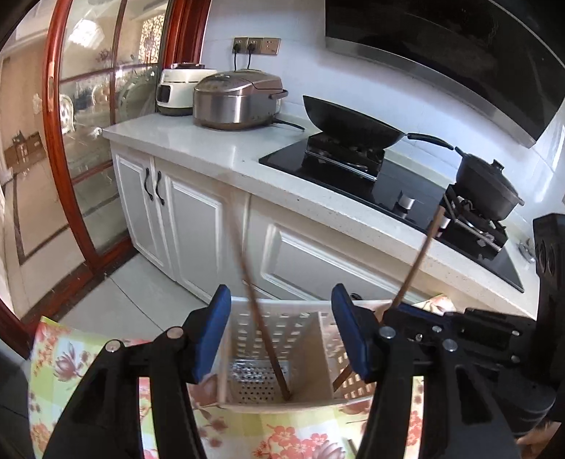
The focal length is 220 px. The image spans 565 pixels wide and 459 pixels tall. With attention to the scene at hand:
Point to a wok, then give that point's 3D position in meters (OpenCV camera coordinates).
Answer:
(351,122), at (0.163, -0.254, 0.471)

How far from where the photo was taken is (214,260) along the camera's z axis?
715 millimetres

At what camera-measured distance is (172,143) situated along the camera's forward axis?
1.799 feet

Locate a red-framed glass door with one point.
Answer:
[49, 104]

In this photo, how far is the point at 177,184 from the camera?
60.8 centimetres

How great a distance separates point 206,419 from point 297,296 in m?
0.447

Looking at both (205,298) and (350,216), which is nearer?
(350,216)

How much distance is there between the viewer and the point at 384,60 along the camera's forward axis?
0.560 m

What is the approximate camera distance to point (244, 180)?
45.4 centimetres

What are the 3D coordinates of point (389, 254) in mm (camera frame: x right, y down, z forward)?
(198, 45, 380)

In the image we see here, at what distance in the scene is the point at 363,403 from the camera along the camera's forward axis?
0.710 feet

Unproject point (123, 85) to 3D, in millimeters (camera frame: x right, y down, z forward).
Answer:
(-798, -736, 737)

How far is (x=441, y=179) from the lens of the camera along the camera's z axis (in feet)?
2.375

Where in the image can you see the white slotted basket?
(318, 322)

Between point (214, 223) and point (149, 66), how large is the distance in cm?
102.9

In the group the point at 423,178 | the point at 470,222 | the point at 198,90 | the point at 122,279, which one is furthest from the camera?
the point at 122,279

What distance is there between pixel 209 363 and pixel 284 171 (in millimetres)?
454

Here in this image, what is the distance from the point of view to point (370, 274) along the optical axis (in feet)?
1.523

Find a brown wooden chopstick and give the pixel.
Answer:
[260,322]

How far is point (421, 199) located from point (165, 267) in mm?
1077

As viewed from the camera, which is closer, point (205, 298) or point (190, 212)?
point (190, 212)
